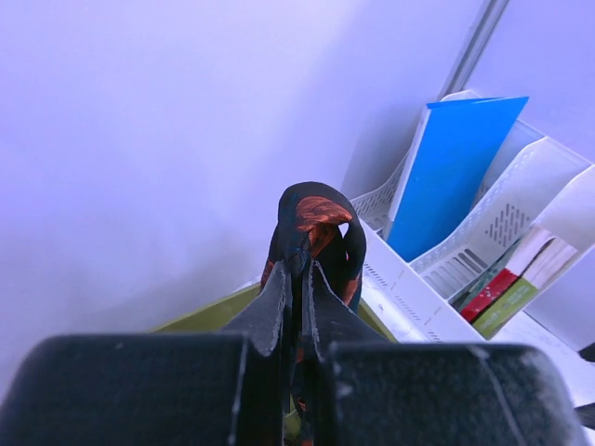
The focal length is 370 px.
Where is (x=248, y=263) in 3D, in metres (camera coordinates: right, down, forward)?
(-0.086, 0.062, 0.577)

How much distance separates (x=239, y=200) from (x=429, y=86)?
1.302 ft

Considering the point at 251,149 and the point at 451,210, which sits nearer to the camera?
the point at 251,149

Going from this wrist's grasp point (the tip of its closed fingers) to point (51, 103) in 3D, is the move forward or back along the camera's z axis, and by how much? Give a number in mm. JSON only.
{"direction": "forward", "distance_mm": 90}

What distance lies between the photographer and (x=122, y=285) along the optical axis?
0.403m

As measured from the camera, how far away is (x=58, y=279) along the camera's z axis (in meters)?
0.334

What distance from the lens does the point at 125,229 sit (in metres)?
0.353

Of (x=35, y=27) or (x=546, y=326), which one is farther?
(x=546, y=326)

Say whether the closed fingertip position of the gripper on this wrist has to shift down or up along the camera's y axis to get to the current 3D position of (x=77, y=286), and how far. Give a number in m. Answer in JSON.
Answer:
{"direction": "down", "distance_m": 0.043}

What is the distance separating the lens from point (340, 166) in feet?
1.927

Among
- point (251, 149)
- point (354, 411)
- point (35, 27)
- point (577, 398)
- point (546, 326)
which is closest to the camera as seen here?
point (354, 411)

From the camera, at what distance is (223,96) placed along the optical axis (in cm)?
33.6

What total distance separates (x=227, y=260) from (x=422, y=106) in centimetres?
43.6

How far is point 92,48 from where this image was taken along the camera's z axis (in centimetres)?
23.6

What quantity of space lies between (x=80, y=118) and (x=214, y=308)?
0.224 metres

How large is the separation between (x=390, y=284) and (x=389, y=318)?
0.188 ft

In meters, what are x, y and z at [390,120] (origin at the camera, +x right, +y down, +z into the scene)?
(0.146, -0.173, 0.603)

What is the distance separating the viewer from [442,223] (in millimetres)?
692

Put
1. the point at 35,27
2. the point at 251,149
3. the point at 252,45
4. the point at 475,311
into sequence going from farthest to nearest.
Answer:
1. the point at 475,311
2. the point at 251,149
3. the point at 252,45
4. the point at 35,27

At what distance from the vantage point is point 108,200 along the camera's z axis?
31.8cm

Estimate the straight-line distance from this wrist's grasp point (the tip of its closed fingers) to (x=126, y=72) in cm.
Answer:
21.1

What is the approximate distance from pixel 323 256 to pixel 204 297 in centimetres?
43.9

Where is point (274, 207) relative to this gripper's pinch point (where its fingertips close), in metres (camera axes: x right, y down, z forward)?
(-0.039, -0.043, 0.376)

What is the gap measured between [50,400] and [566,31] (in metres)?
0.714

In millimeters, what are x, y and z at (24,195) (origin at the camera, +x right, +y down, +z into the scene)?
(-204, -21, 264)

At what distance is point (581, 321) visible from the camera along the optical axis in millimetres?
669
